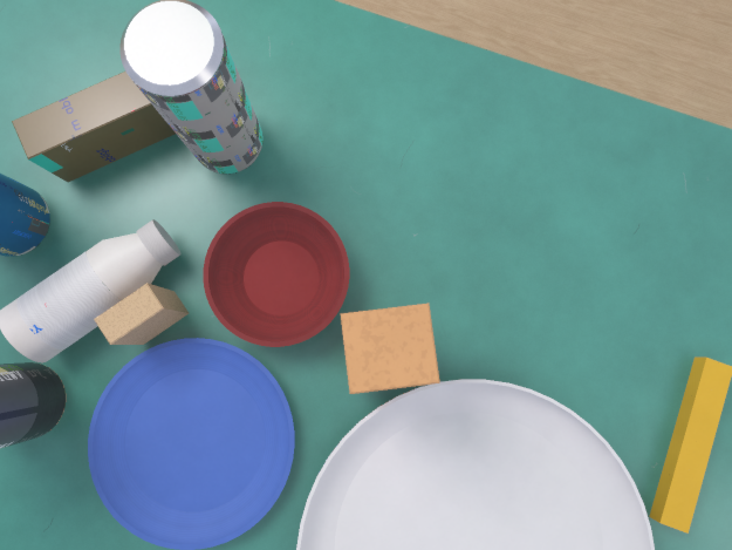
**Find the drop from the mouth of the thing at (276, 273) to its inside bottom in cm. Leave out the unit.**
2.5

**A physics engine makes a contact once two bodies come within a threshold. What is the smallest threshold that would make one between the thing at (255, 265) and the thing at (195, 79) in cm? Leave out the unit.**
3.6

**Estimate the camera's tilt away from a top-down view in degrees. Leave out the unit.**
8

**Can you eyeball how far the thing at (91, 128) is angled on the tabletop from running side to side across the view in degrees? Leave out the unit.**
26

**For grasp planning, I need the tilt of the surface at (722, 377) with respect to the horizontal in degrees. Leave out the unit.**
0

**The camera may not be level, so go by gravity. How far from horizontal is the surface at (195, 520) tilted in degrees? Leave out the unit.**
20

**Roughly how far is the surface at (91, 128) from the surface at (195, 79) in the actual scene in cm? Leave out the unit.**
12.2

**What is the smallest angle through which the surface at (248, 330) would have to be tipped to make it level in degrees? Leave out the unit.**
57

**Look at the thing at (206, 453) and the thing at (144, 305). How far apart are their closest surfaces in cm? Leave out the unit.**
0.6

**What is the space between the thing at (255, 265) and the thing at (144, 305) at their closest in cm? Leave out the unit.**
2.2

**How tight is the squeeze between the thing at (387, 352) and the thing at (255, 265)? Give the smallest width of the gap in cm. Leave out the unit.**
0.7

